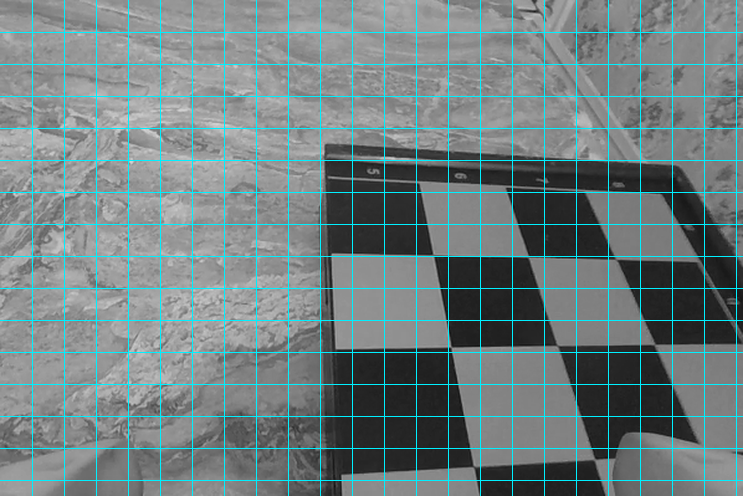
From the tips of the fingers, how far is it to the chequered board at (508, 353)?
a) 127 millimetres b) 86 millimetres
b) 86 millimetres
